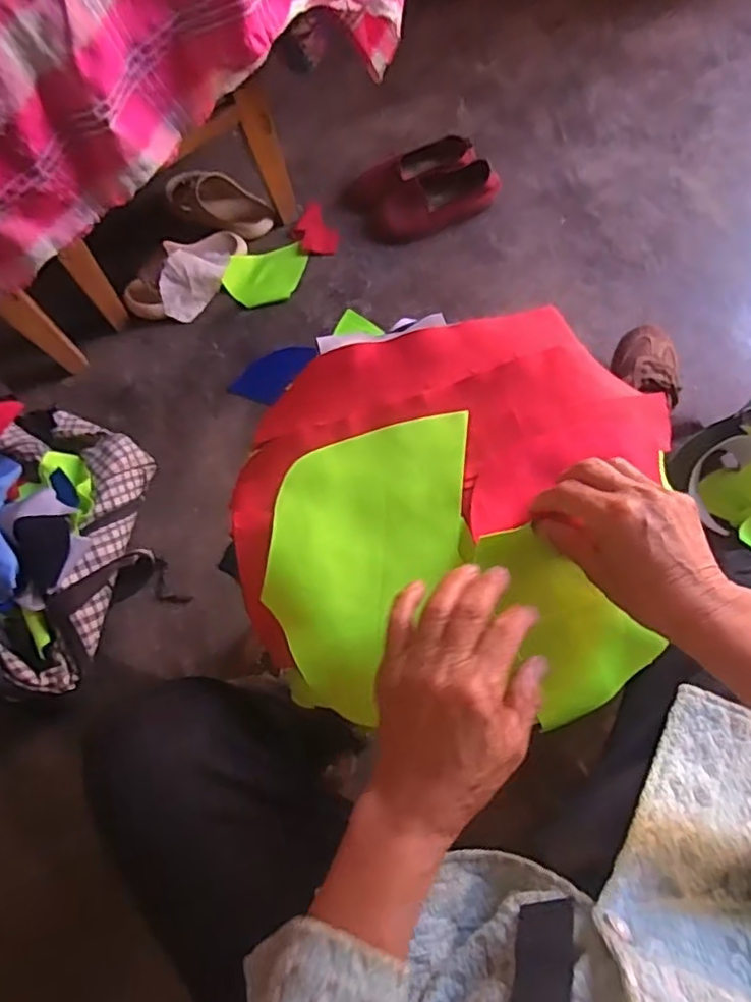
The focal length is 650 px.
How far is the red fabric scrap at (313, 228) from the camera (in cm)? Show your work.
Edge pixels: (305, 207), (335, 252)
Physical size ≈ 9.6 cm
Size in pixels = sqrt((335 - 305)^2 + (252 - 207)^2) = 54 px
Depth = focal length * physical size / size in pixels = 650 * 9.6 / 54 = 115.6 cm
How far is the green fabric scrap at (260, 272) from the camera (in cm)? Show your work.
Edge pixels: (221, 282), (308, 264)
Physical size ≈ 15.5 cm
Size in pixels = sqrt((308 - 221)^2 + (282 - 264)^2) = 89 px
Depth = focal length * physical size / size in pixels = 650 * 15.5 / 89 = 113.2 cm
